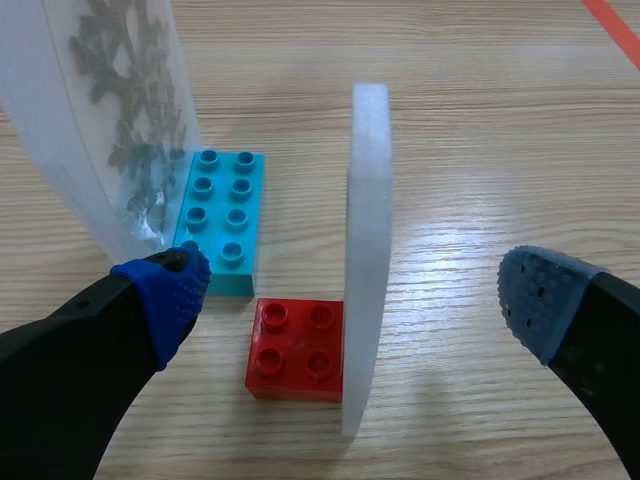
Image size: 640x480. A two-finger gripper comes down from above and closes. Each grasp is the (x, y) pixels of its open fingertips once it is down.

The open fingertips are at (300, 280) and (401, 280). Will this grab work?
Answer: Yes

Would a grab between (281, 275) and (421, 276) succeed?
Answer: Yes

